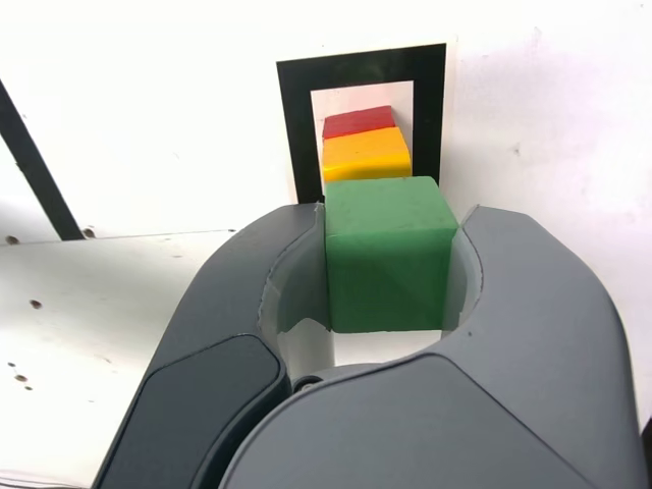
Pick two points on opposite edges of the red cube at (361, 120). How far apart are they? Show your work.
True span ~ 4.0 cm
Edge pixels: (324, 128), (392, 115)
Span in the image = sqrt((392 - 324)**2 + (128 - 115)**2) = 69 px
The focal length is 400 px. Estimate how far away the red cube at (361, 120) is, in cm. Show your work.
Distance from the camera = focal length * true span / span in the image = 400 * 4.0 / 69 = 23.2 cm
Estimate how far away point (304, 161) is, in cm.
26.3
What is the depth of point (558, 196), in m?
0.270
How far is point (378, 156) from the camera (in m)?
0.180
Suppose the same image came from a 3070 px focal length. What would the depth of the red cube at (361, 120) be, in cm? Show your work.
Distance from the camera = focal length * true span / span in the image = 3070 * 4.0 / 69 = 178.0 cm
